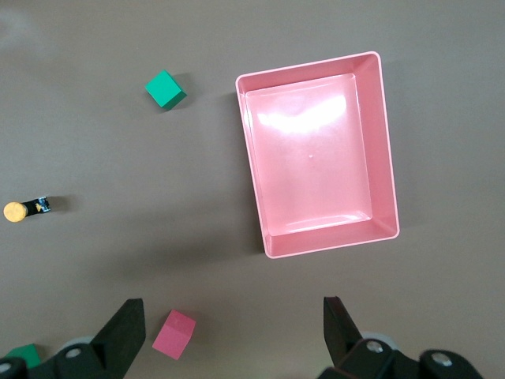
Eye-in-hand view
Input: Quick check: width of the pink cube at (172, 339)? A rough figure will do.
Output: Around 0.06m, I'd say.
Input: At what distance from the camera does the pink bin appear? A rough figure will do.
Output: Looks like 0.61m.
